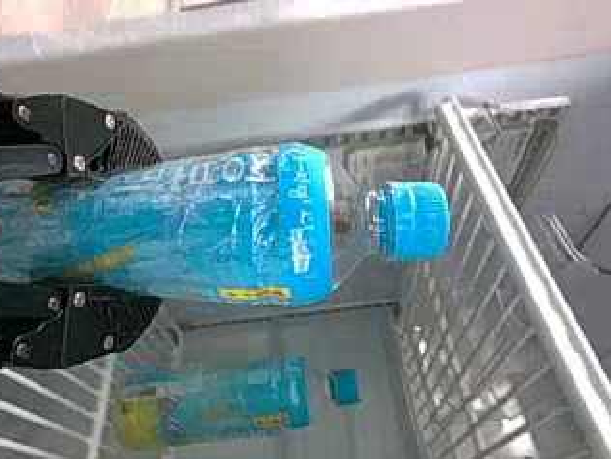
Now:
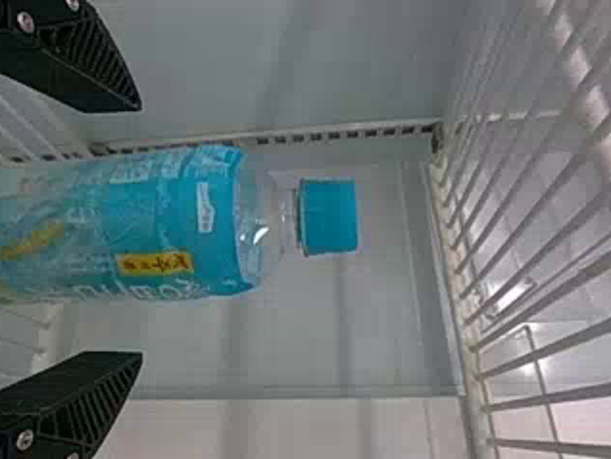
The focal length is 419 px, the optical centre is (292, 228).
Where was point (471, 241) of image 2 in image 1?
[421, 377]
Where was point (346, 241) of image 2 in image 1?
[355, 400]
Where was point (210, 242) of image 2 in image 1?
[296, 408]
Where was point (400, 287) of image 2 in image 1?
[384, 405]
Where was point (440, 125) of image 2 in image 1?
[397, 303]
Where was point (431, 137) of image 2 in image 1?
[392, 308]
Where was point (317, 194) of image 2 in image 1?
[340, 379]
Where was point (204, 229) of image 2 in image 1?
[294, 402]
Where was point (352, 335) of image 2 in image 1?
[357, 440]
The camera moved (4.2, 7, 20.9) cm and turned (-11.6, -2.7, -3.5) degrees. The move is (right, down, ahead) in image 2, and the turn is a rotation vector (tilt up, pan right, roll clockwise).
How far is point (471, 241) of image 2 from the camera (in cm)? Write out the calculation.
Match in image 1: (421, 377)
Lens distortion: small
Without the rotation = (421, 377) rotated by (11.6, 2.7, 3.5) degrees = (429, 296)
Parallax in y = 296 - 241 = 55 px
Pixels from centre = 296 - 228 = 68 px
Depth = (focal length * move down - pixels from centre * move ahead) / parallax = (419 * 7 - 68 * 20.9) / 55 = (2933 - 1421.2) / 55 = 1511.8 / 55 = 27.5 cm
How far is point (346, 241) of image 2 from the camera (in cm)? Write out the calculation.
Match in image 1: (355, 400)
Lens distortion: small
Without the rotation = (355, 400) rotated by (11.6, 2.7, 3.5) degrees = (363, 312)
Parallax in y = 312 - 241 = 71 px
Pixels from centre = 312 - 228 = 84 px
Depth = (focal length * move down - pixels from centre * move ahead) / parallax = (419 * 7 - 84 * 20.9) / 71 = (2933 - 1755.6) / 71 = 1177.4 / 71 = 16.6 cm
